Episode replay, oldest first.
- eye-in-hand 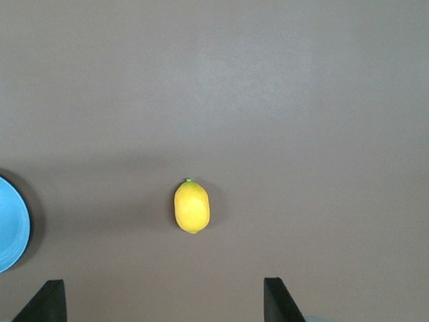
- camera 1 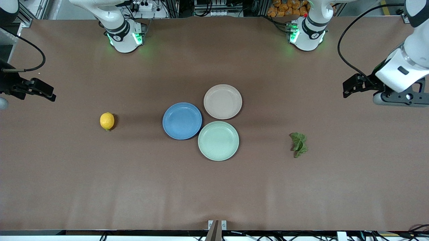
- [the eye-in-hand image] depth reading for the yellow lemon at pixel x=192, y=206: 21.6 in
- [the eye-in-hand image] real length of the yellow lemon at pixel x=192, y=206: 3.5 in
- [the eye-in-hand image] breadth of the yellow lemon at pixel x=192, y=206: 2.3 in
